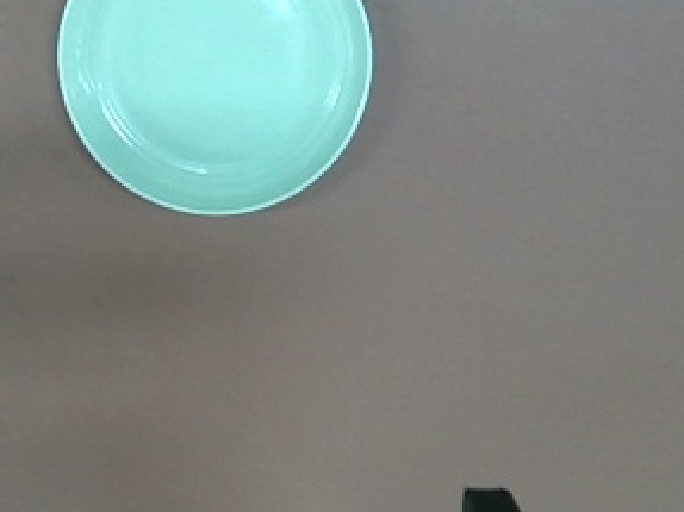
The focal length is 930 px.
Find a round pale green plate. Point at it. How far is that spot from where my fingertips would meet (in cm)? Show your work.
Where the fingertips would meet: pixel (190, 506), depth ≈ 16.4 cm
Round pale green plate: pixel (215, 41), depth ≈ 60.1 cm
Forward = object depth - fingertip depth = 60.1 - 16.4 = 43.7 cm
Right of the fingertips ≈ -1.2 cm
Down from the fingertips ≈ -14.4 cm
Total distance = √(forward² + right² + down²) = √(43.7² + (-1.2)² + (-14.4)²) = 46.0 cm
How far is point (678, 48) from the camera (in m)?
0.596
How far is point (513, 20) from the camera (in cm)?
59.6
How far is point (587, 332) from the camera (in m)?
0.634
